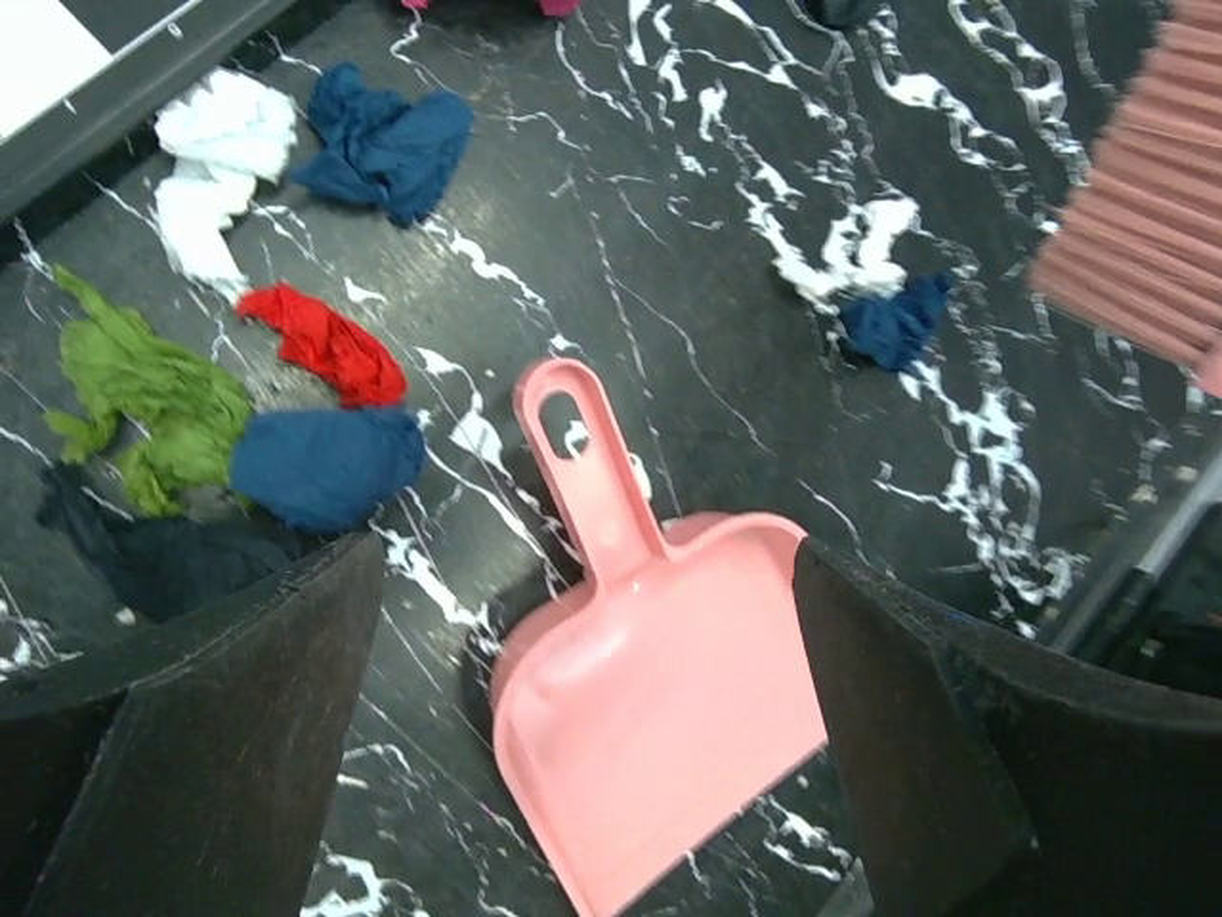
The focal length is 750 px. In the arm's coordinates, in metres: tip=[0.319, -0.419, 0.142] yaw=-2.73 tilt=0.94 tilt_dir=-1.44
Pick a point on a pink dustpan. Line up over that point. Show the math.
Pink dustpan: at (655, 705)
Spot straight below the gripper: (464, 520)
Gap right in the picture ~ 0.076 m
Gap up in the picture ~ -0.073 m
Picture right, in the arm's axes = (cos(yaw), sin(yaw)) = (cos(-2.73), sin(-2.73)) = (-0.916, -0.400)
Picture up, in the arm's axes = (-sin(yaw), cos(yaw)) = (0.400, -0.916)
Move = gap right * picture right + gap up * picture up = 0.076 * (-0.916, -0.400) + (-0.073) * (0.400, -0.916) = (-0.099, 0.036) m
Target = tip + move = (0.319, -0.419) + (-0.099, 0.036) = (0.220, -0.383) m
Distance to move = sqrt((-0.099)**2 + 0.036**2) = 0.105 m
Lined up to begin with (within 0.02 m)? 0.105 >= 0.02, so no
